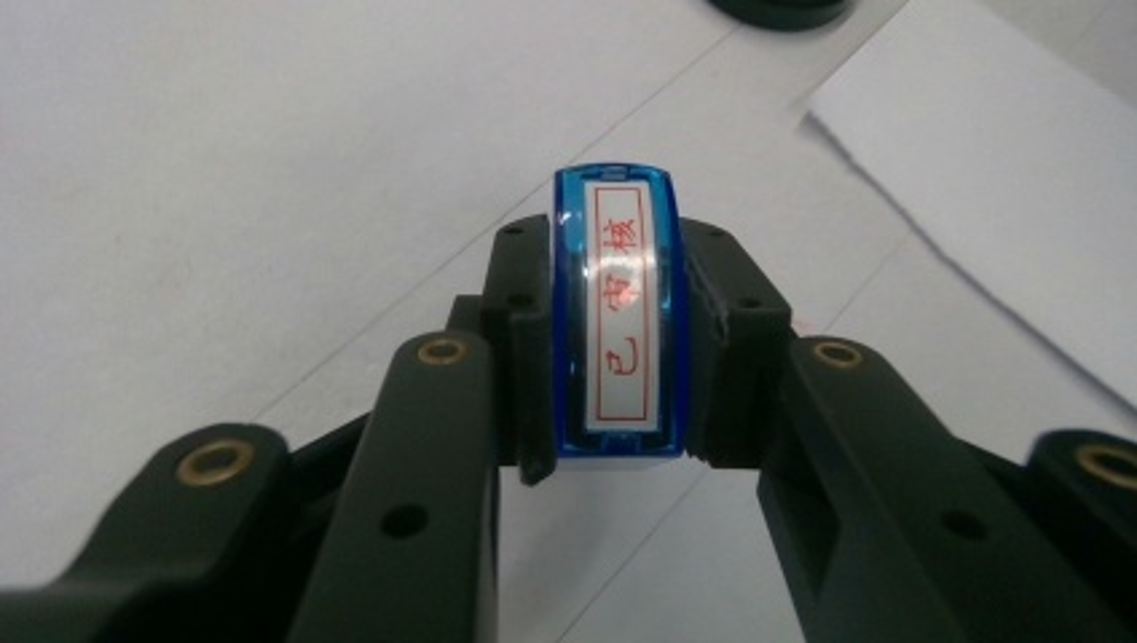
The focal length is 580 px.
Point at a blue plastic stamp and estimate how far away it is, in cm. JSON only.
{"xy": [618, 242], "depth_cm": 10.2}
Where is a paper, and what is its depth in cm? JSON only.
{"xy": [980, 129], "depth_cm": 20.1}
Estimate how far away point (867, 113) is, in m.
0.197
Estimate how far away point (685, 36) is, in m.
0.202
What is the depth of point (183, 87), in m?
0.178
